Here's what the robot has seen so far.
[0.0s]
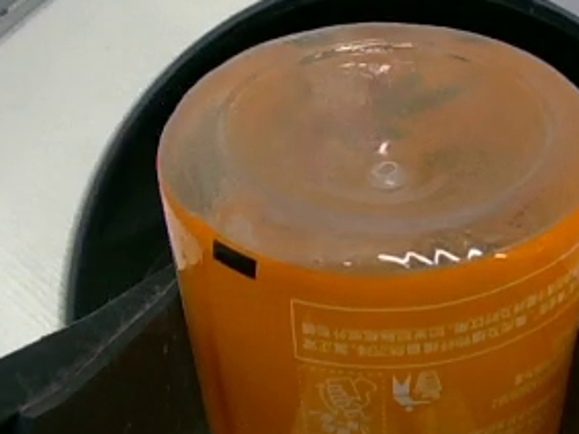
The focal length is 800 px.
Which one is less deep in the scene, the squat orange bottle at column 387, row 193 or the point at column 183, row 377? the squat orange bottle at column 387, row 193
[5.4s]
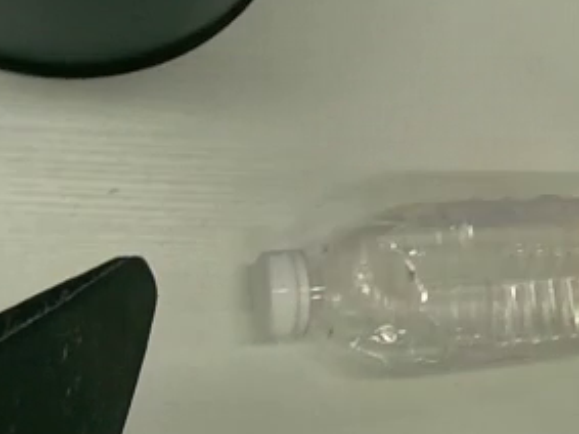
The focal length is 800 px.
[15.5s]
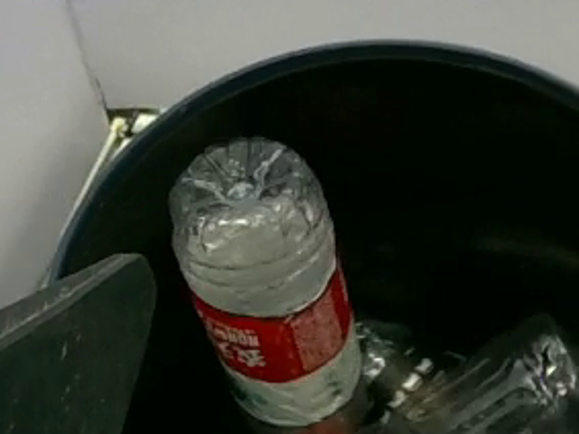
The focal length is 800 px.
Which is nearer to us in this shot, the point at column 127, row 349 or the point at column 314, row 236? the point at column 127, row 349
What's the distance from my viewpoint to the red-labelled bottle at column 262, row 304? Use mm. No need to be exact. 306 millimeters
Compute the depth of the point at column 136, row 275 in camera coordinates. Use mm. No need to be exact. 151 millimeters
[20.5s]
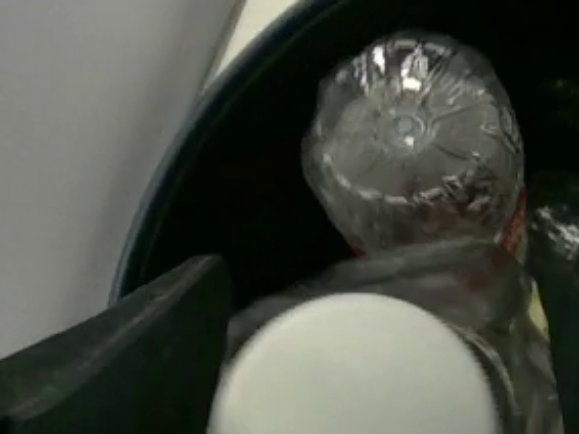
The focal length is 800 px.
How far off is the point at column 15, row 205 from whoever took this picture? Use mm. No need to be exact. 451 millimeters
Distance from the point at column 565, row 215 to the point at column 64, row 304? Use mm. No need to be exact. 310 millimeters
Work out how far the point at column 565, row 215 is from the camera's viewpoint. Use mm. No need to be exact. 321 millimeters
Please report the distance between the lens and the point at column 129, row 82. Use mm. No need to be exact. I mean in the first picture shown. 507 millimeters
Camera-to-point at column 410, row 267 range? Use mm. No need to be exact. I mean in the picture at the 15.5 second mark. 422 millimeters
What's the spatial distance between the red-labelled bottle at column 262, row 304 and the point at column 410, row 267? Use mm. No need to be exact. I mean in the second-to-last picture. 138 millimeters
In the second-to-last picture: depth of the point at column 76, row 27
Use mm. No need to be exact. 661 millimeters
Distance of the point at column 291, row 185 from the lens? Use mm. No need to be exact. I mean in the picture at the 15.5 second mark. 313 millimeters
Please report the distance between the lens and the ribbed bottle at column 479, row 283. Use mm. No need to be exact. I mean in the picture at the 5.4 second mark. 387 millimeters
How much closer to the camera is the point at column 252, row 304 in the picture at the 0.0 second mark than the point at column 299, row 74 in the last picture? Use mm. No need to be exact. 116 millimeters
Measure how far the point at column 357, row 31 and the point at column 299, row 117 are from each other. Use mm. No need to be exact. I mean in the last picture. 31 millimeters
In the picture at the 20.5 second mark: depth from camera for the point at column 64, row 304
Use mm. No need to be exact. 503 millimeters
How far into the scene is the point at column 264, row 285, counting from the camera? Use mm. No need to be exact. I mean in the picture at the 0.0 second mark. 94 millimeters
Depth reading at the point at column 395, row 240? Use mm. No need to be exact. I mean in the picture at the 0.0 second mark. 92 millimeters
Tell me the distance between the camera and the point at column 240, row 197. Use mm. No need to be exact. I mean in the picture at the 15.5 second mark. 309 millimeters
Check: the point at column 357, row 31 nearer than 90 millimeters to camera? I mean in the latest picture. no
